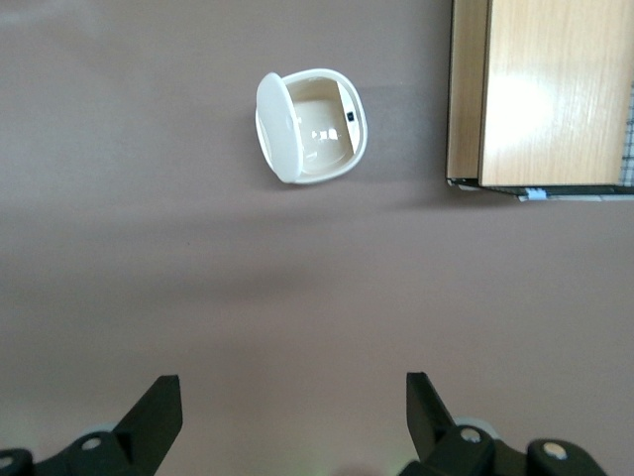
> Can you tell if the surface at (238, 276) is more than 100 cm away from the camera? Reply YES or NO.
NO
> Straight-line distance, the surface at (238, 276) to the surface at (361, 59)? Tell me briefly.
39.6 cm
> Guess how far the surface at (115, 222) is from the lens. Tell me briefly.
64.0 cm, roughly.
> What's the distance from my viewpoint to the surface at (1, 184)? Tell me briefly.
63.8 cm.
> Camera-to-surface at (101, 61) range? Tell me briefly.
Somewhere near 59.0 cm.
> Could you estimate how far the surface at (361, 59) is from the camera? Tell me briefly.
Looks like 57.0 cm.
